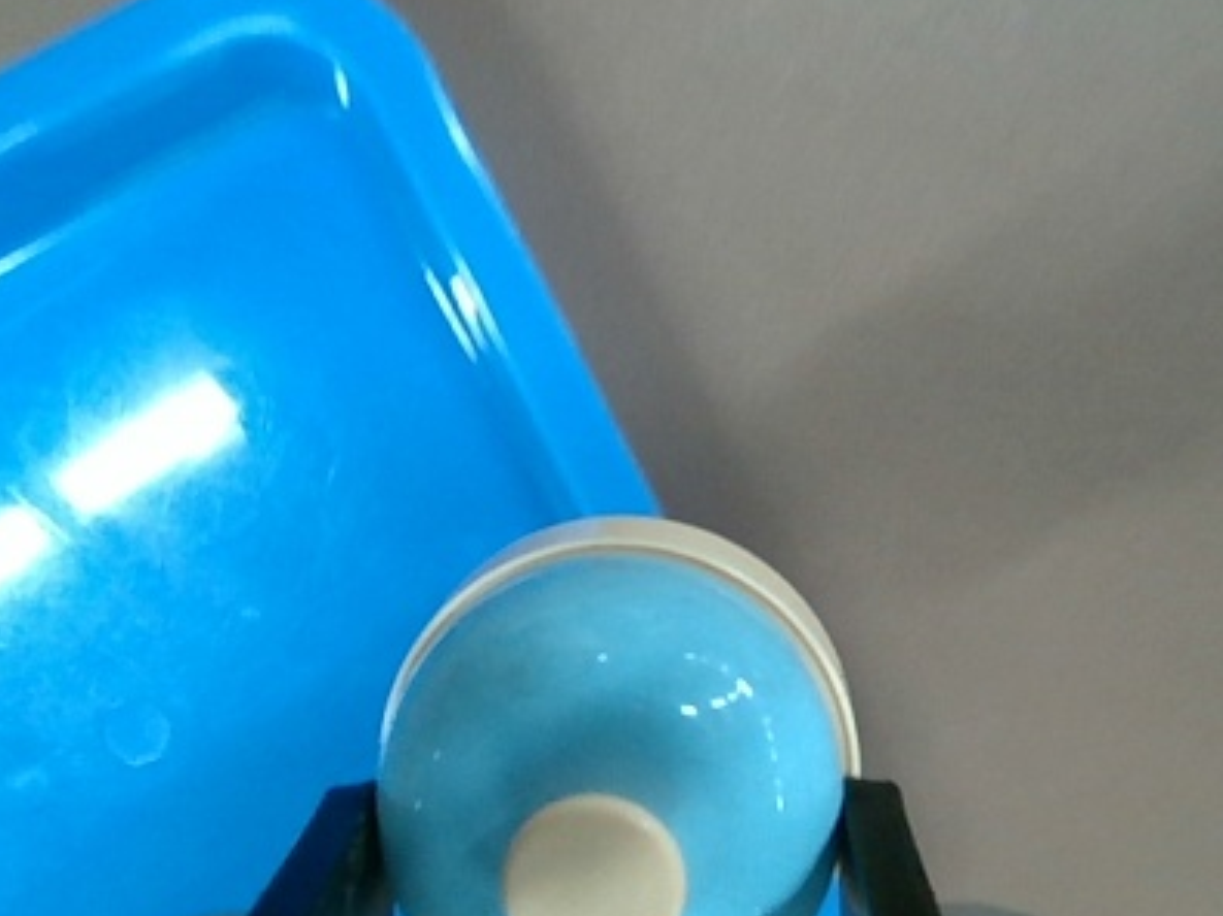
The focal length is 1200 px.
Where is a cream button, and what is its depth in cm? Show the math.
Location: (605, 806)
Opposite edges: (503, 883), (685, 883)
Size in the image = 685 - 503 = 182 px
True size ~ 1.9 cm
Distance from the camera = focal length * true size / size in the image = 1200 * 1.9 / 182 = 12.5 cm
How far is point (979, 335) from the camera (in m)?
0.265
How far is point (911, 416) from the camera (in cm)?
26.8
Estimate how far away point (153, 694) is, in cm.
27.7
